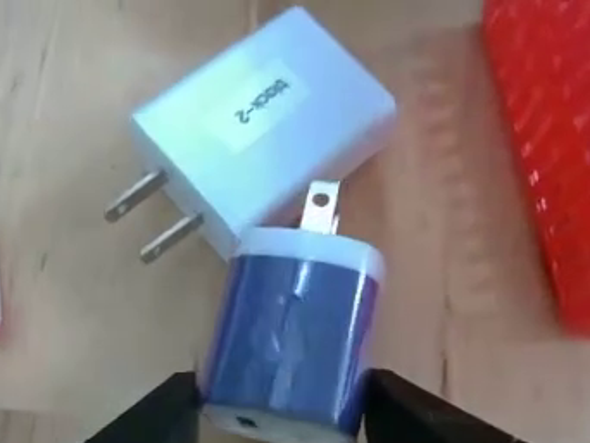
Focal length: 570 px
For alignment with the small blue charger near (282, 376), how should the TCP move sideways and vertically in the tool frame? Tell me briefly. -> It needs 0.3cm left and 1.2cm up.
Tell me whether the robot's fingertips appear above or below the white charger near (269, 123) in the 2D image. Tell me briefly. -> The robot's fingertips appear below the white charger near (269, 123) in the 2D image.
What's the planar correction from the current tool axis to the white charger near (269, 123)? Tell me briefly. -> The gripper should go 0.4cm left and 5.0cm up.
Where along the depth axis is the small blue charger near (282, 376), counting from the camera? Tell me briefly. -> Approximately 9.3cm.
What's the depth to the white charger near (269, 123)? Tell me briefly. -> Roughly 11.7cm from the viewpoint.
